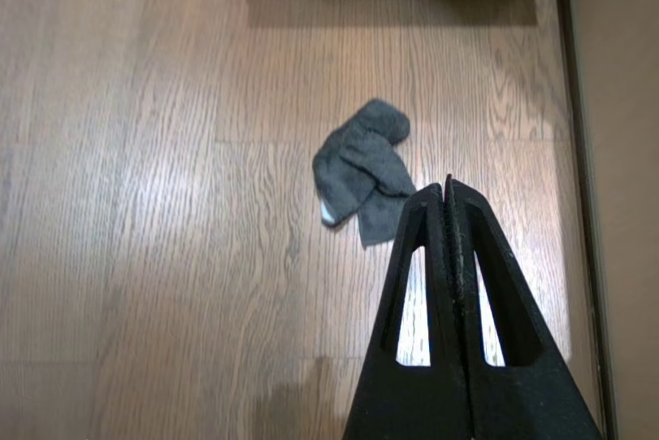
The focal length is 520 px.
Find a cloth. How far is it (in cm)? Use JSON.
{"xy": [362, 180], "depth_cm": 68.4}
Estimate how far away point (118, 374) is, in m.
0.64
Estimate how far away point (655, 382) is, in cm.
49.5
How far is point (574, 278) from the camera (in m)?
0.69
